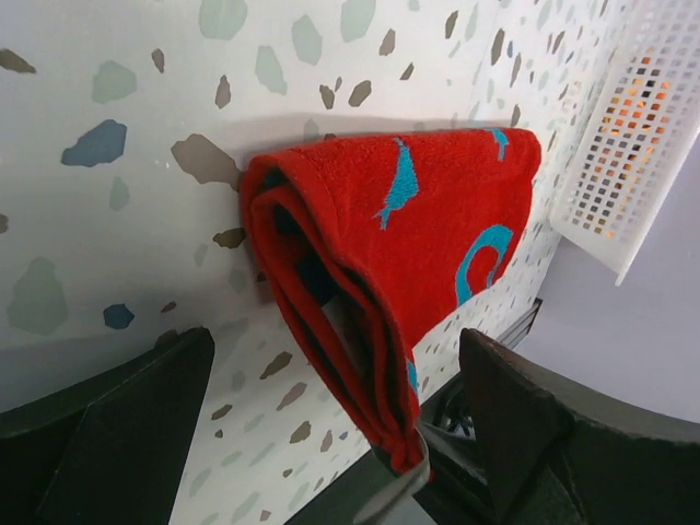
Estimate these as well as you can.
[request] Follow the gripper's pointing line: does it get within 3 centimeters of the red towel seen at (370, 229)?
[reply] Yes
